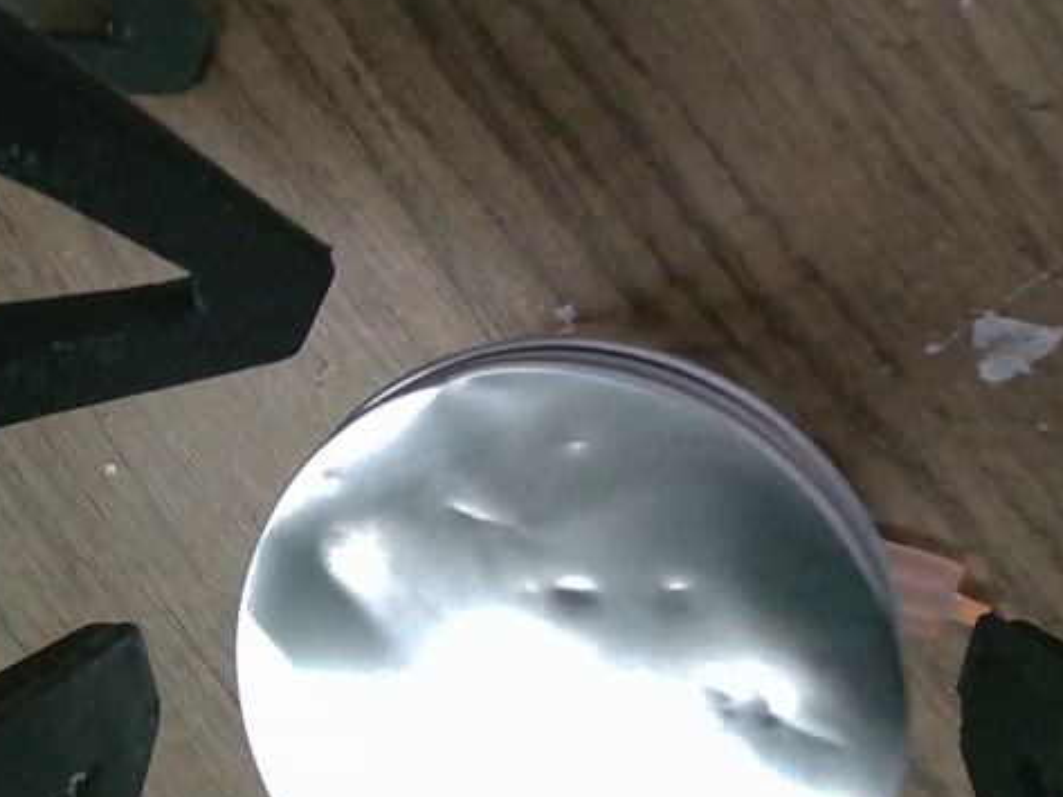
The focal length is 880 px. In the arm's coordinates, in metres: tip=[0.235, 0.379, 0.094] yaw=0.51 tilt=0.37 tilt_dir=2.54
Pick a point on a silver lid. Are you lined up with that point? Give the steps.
Silver lid: at (571, 645)
Going straight down, the gripper lands at: (563, 650)
Error right in the image ≈ 0.000 m
Error up in the image ≈ 0.001 m
Image right, in the arm's axes = (cos(yaw), sin(yaw)) = (cos(0.51), sin(0.51)) = (0.873, 0.488)
Image up, in the arm's axes = (-sin(yaw), cos(yaw)) = (-0.488, 0.873)
Move = error right × image right + error up × image up = 0.000 × (0.873, 0.488) + 0.001 × (-0.488, 0.873) = (0.000, 0.001) m
Goal = tip + move = (0.235, 0.379) + (0.000, 0.001) = (0.235, 0.380) m
Distance to move = √(0.000² + 0.001²) = 0.001 m
Lined up (within 0.02 m)? 0.001 < 0.02, so yes
